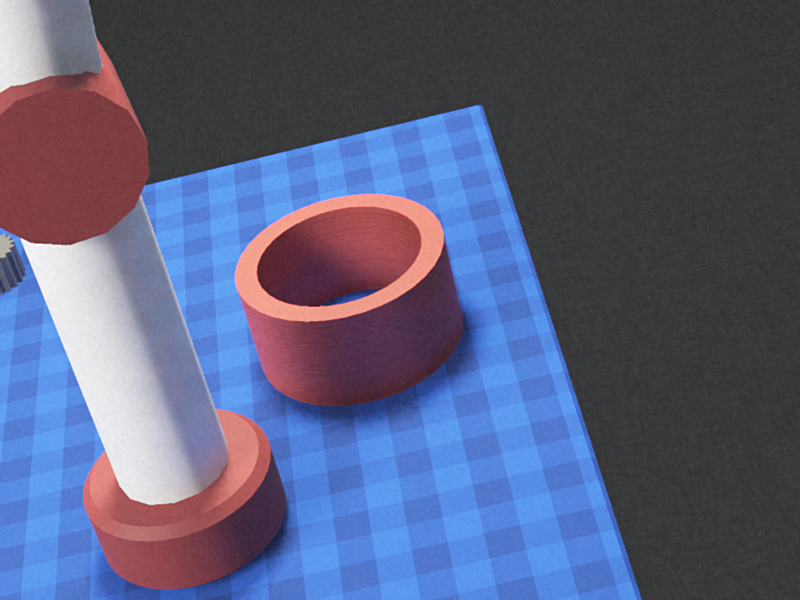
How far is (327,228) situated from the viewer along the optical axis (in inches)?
32.98

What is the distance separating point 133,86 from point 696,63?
87.6cm

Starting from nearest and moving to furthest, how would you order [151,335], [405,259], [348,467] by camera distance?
1. [151,335]
2. [348,467]
3. [405,259]

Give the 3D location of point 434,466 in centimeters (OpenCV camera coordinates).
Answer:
(1.4, 7.0, 74.7)

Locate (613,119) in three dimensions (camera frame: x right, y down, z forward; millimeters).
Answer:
(288, -243, 2410)

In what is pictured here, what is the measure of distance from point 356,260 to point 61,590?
21.6cm

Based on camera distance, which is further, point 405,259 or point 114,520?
point 405,259

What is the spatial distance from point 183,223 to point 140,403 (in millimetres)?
276

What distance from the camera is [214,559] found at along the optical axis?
0.708 metres

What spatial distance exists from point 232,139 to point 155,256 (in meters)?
1.935

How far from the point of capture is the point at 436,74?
8.560 ft

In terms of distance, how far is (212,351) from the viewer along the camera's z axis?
845 millimetres

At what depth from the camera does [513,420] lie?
761mm

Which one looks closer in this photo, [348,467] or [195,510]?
[195,510]

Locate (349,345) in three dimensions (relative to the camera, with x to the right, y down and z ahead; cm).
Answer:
(-2.2, 2.0, 77.2)

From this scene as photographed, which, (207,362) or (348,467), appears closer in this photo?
(348,467)

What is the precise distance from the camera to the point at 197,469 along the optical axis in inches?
27.77

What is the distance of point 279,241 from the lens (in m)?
0.826

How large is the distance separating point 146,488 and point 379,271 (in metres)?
0.193

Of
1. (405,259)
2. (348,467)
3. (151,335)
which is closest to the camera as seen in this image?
(151,335)

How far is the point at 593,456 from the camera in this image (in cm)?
73.4

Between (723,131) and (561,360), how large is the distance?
160.2cm

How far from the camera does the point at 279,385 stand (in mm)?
806
